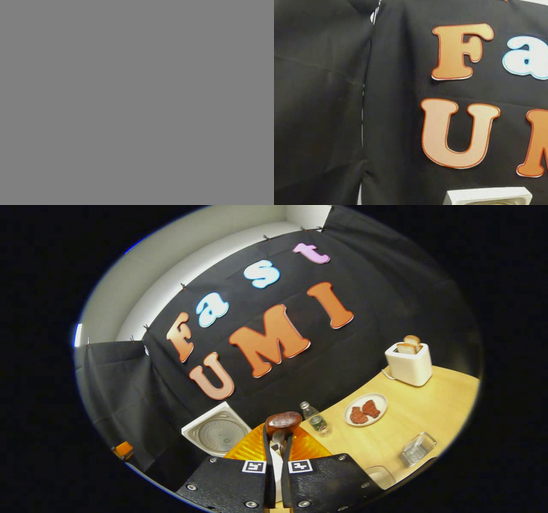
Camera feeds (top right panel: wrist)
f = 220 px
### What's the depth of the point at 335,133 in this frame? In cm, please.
about 80.1 centimeters

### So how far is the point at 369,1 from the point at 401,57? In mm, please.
about 426 millimeters

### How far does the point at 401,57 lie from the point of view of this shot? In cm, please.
about 106.5 centimeters

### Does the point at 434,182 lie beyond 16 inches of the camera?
yes

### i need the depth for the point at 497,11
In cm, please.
about 94.6 centimeters

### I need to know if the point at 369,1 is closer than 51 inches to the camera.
yes

